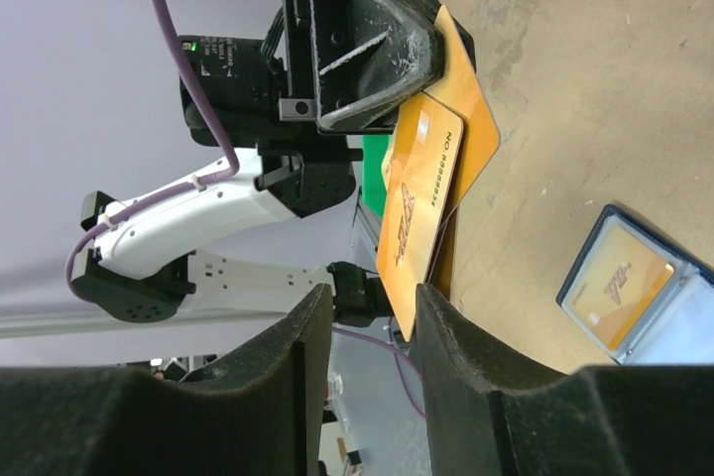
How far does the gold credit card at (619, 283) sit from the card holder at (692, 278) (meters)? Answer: approx 0.052 meters
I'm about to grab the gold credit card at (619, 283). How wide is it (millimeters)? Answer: 55 millimeters wide.
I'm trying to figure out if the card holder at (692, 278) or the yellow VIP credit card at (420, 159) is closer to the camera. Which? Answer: The yellow VIP credit card is in front.
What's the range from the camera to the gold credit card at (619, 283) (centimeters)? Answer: That's 32.0 centimeters.
